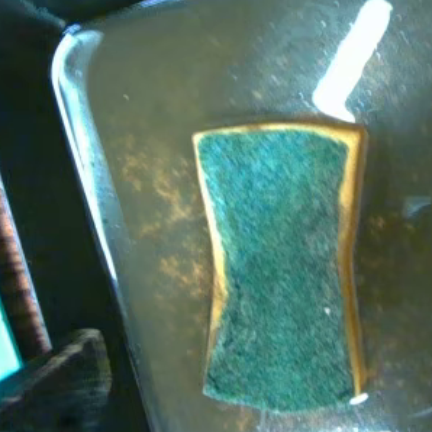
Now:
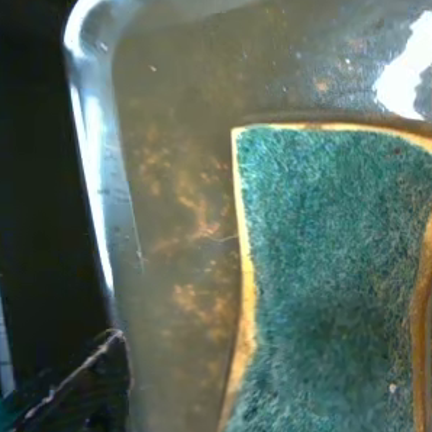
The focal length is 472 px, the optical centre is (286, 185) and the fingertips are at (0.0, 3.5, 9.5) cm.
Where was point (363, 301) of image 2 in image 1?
[299, 250]
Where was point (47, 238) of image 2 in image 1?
[58, 232]
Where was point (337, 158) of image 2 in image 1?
[271, 151]
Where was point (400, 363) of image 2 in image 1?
[331, 292]
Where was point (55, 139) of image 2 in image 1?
[55, 154]
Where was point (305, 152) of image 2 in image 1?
[248, 149]
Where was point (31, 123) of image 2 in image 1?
[35, 144]
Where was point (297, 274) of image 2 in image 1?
[251, 237]
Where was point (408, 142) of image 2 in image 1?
[319, 135]
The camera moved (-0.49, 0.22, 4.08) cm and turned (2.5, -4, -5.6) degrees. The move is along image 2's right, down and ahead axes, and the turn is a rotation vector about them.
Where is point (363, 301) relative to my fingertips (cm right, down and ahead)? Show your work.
In image 1: (299, 250)
Lens distortion: small
Corrected for the turn = (299, 250) rotated by (-2.5, 4, 5.6) degrees = (325, 274)
Shift in x = 325 - 363 = -38 px
Pixels from centre = 325 - 286 = 39 px
Depth = (focal length * move right - pixels from centre * move ahead) / shift = (472 * (-0.49) - 39 * 4.08) / (-38) = (-231.28 - 159.12) / (-38) = -390.4 / (-38) = 10.3 cm
Right of the camera = (x - centre x) * depth / focal length = (363 - 286) * 10.3 / 472 = 1.7 cm
Down from the camera = (y - centre y) * depth / focal length = (301 - 185) * 10.3 / 472 = 2.5 cm
From the fingertips = (right, down, depth) - fingertips = (1.7, 2.5, 10.3) - (0.0, 3.5, 9.5) = (1.7, -1.0, 0.8) cm
Between the fingers? maybe
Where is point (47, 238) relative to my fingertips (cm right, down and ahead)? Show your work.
In image 1: (58, 232)
Lens distortion: small
Corrected for the turn = (58, 232) rotated by (-2.5, 4, 5.6) degrees = (92, 231)
Shift in x = 92 - 47 = 45 px
Pixels from centre = 92 - 286 = -194 px
Depth = (focal length * move right - pixels from centre * move ahead) / shift = (472 * (-0.49) - (-194) * 4.08) / 45 = (-231.28 - (-791.52)) / 45 = 560.24 / 45 = 12.4 cm
Right of the camera = (x - centre x) * depth / focal length = (47 - 286) * 12.4 / 472 = -6.3 cm
Down from the camera = (y - centre y) * depth / focal length = (238 - 185) * 12.4 / 472 = 1.4 cm
From the fingertips = (right, down, depth) - fingertips = (-6.3, 1.4, 12.4) - (0.0, 3.5, 9.5) = (-6.3, -2.1, 2.9) cm
Between the fingers? no
